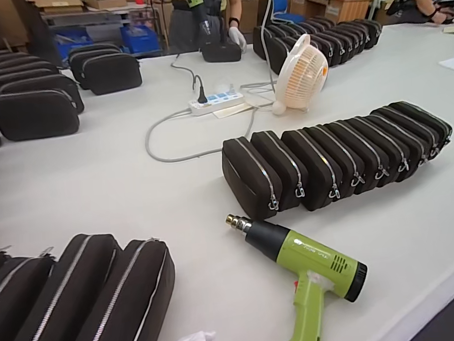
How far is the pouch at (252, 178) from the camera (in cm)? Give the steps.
Edge pixels: (227, 139), (273, 216)
Actual span ≈ 20.2 cm
Apparent span = √((273 − 227)² + (216 − 139)²) = 90 px
Focal length ≈ 260 px
Depth = focal length × actual span ÷ apparent span = 260 × 20.2 ÷ 90 = 58.4 cm
